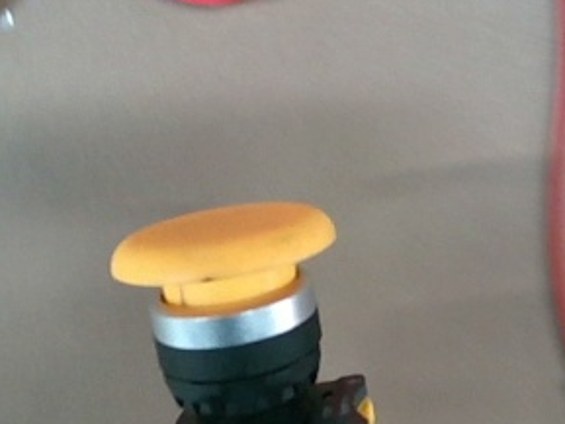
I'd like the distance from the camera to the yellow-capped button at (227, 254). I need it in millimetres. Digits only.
130
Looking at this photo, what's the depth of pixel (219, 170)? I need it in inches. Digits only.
8.4
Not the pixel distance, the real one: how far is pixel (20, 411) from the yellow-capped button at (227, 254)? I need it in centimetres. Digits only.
14.0
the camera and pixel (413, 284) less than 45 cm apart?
yep
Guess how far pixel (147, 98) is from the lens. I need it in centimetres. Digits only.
21.1
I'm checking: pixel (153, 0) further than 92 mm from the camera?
yep
